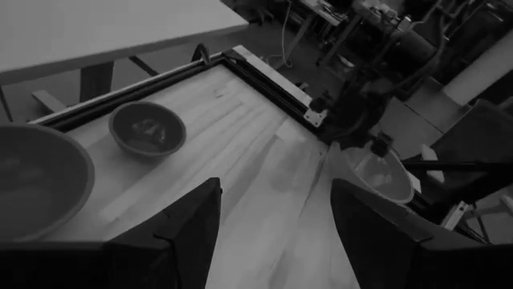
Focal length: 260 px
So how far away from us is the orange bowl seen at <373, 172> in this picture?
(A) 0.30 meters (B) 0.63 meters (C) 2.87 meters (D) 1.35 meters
B
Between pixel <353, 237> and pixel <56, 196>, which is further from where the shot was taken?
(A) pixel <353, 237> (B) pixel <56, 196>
B
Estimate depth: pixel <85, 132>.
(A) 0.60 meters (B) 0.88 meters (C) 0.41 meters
C
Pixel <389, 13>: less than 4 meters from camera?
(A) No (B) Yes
B
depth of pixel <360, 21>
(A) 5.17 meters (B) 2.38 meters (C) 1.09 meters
B
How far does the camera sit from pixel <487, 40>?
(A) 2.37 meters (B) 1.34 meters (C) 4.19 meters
C
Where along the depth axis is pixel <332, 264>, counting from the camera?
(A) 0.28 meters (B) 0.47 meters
B
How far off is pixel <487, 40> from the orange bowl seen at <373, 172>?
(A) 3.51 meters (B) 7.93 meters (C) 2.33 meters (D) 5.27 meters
D
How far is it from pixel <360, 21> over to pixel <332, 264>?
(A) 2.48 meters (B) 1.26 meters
A
